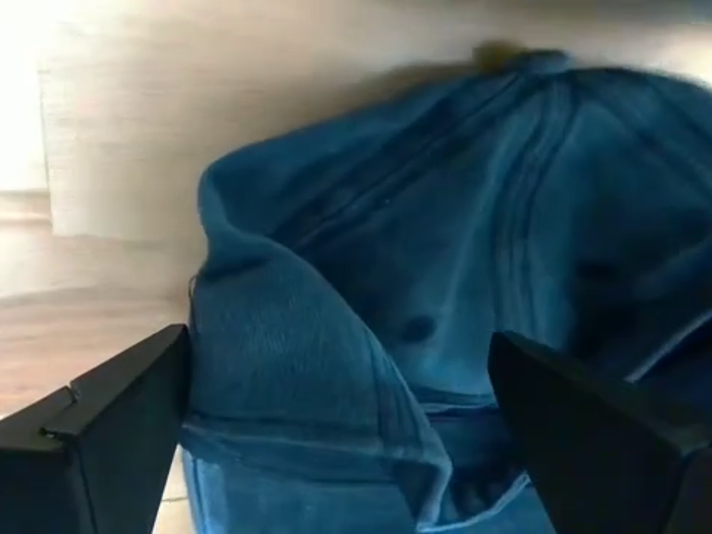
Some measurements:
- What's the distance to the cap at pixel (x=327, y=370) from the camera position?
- 10.2 cm
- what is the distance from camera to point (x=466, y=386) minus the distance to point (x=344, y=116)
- 2.6 cm
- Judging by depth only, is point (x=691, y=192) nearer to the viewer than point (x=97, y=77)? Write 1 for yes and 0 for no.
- 0
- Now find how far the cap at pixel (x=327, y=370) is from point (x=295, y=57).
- 7.6 cm
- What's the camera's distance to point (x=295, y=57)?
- 11.8 cm
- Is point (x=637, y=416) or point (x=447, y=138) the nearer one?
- point (x=637, y=416)
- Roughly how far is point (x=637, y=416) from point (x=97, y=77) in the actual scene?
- 12.6 cm
